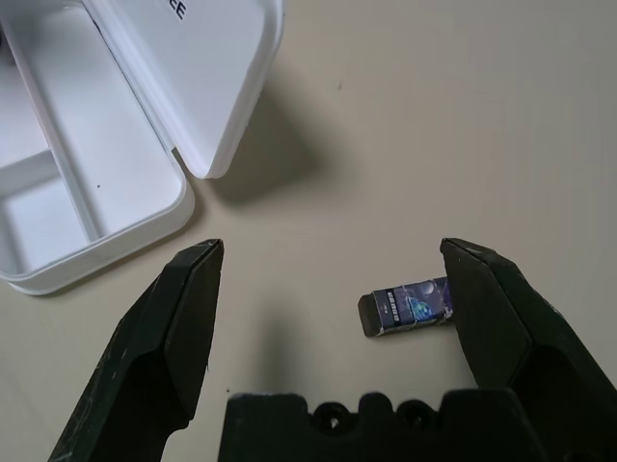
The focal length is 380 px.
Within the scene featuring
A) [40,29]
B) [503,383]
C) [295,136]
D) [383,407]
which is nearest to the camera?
[383,407]

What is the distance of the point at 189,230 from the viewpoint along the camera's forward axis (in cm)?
17.6

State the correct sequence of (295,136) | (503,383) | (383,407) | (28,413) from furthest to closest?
(295,136) → (28,413) → (503,383) → (383,407)

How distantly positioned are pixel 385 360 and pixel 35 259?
0.521 feet

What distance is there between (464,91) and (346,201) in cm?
9.6

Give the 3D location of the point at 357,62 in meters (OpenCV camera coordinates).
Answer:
(0.032, -0.099, 0.221)

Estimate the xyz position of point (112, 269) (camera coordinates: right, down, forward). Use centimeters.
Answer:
(-8.5, 1.7, 16.9)

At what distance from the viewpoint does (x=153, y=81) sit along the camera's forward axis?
19.6 centimetres

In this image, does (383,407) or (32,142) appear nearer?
(383,407)

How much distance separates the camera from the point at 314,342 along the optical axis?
153 millimetres

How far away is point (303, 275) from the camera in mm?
165

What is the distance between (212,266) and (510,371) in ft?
0.266

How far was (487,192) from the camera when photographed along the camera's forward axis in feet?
0.591

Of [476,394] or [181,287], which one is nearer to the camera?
[476,394]

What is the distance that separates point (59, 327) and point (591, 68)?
0.998 feet

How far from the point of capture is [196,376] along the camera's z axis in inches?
3.75

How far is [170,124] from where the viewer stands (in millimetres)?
185

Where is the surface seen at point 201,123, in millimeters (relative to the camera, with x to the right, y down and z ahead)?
(-44, -47, 165)

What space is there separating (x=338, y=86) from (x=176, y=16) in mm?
91

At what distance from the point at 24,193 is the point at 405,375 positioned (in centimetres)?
19.6

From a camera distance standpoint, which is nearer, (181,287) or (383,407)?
(383,407)

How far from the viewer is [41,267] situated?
155mm

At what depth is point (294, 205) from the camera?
18.1cm
